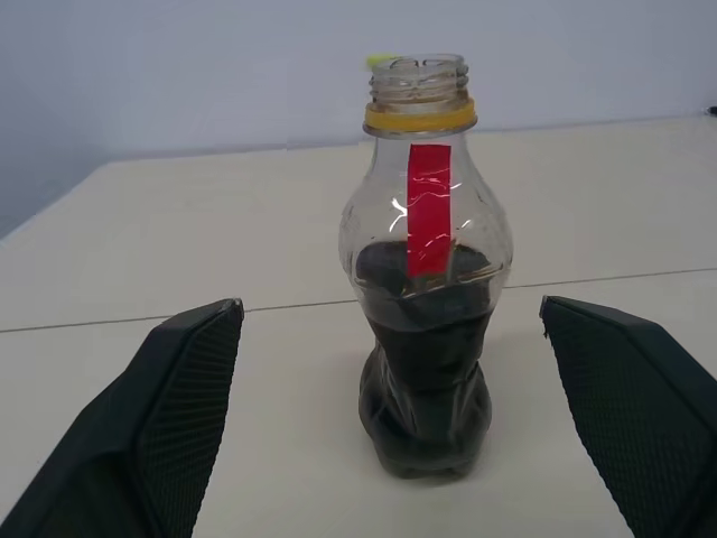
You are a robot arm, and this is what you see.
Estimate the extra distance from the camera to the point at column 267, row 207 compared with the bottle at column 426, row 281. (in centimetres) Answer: ~29.5 centimeters
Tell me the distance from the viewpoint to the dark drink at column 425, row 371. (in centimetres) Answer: ~14.6 centimeters
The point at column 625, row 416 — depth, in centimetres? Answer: ~7.3 centimeters
